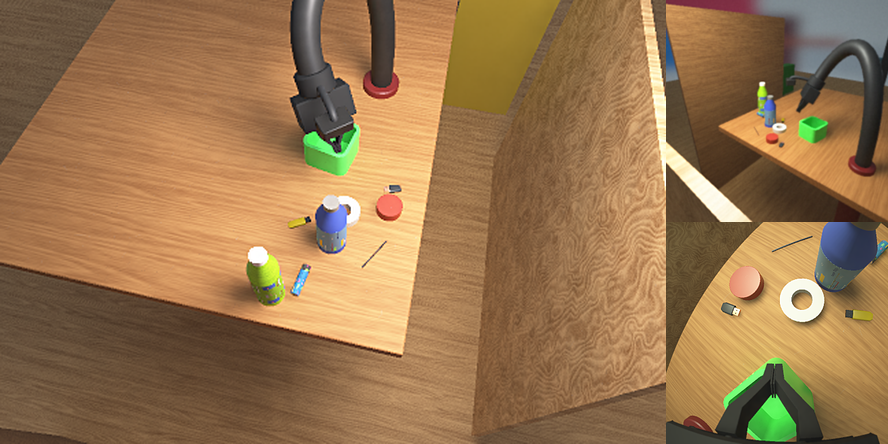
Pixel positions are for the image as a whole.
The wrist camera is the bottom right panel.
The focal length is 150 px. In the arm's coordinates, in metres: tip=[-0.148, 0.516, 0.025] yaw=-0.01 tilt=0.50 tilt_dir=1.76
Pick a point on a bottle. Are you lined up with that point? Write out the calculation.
Bottle: at (845, 252)
Where the gripper would land: (788, 352)
Gap right in the image ≈ 0.060 m
Gap up in the image ≈ 0.108 m
Image right, in the arm's axes = (cos(yaw), sin(yaw)) = (cos(-0.01), sin(-0.01)) = (1.000, -0.010)
Image up, in the arm's axes = (-sin(yaw), cos(yaw)) = (0.010, 1.000)
Move = gap right · image right + gap up · image up = 0.060 · (1.000, -0.010) + 0.108 · (0.010, 1.000) = (0.061, 0.107) m
Target = tip + move = (-0.148, 0.516) + (0.061, 0.107) = (-0.087, 0.623) m
Length of the move = √(0.061² + 0.107²) = 0.123 m
Lined up (within 0.02 m)? 0.123 ≥ 0.02, so no
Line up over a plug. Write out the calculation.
Plug: at (730, 309)
Where the gripper would land: (788, 352)
Gap right in the image ≈ -0.101 m
Gap up in the image ≈ 0.069 m
Image right, in the arm's axes = (cos(yaw), sin(yaw)) = (cos(-0.01), sin(-0.01)) = (1.000, -0.010)
Image up, in the arm's axes = (-sin(yaw), cos(yaw)) = (0.010, 1.000)
Move = gap right · image right + gap up · image up = -0.101 · (1.000, -0.010) + 0.069 · (0.010, 1.000) = (-0.100, 0.070) m
Target = tip + move = (-0.148, 0.516) + (-0.100, 0.070) = (-0.248, 0.586) m
Length of the move = √((-0.100)² + 0.070²) = 0.122 m
Lined up before the move (within 0.02 m)? 0.122 ≥ 0.02, so no
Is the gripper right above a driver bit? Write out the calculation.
Driver bit: at (791, 243)
Where the gripper would land: (788, 352)
Gap right in the image ≈ 0.002 m
Gap up in the image ≈ 0.192 m
Image right, in the arm's axes = (cos(yaw), sin(yaw)) = (cos(-0.01), sin(-0.01)) = (1.000, -0.010)
Image up, in the arm's axes = (-sin(yaw), cos(yaw)) = (0.010, 1.000)
Move = gap right · image right + gap up · image up = 0.002 · (1.000, -0.010) + 0.192 · (0.010, 1.000) = (0.004, 0.192) m
Target = tip + move = (-0.148, 0.516) + (0.004, 0.192) = (-0.144, 0.708) m
Length of the move = √(0.004² + 0.192²) = 0.192 m
Lined up (within 0.02 m)? 0.192 ≥ 0.02, so no
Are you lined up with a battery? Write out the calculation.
Battery: at (880, 250)
Where the gripper would land: (788, 352)
Gap right in the image ≈ 0.166 m
Gap up in the image ≈ 0.187 m
Image right, in the arm's axes = (cos(yaw), sin(yaw)) = (cos(-0.01), sin(-0.01)) = (1.000, -0.010)
Image up, in the arm's axes = (-sin(yaw), cos(yaw)) = (0.010, 1.000)
Move = gap right · image right + gap up · image up = 0.166 · (1.000, -0.010) + 0.187 · (0.010, 1.000) = (0.168, 0.185) m
Target = tip + move = (-0.148, 0.516) + (0.168, 0.185) = (0.020, 0.701) m
Length of the move = √(0.168² + 0.185²) = 0.250 m
Lined up (within 0.02 m)? 0.250 ≥ 0.02, so no
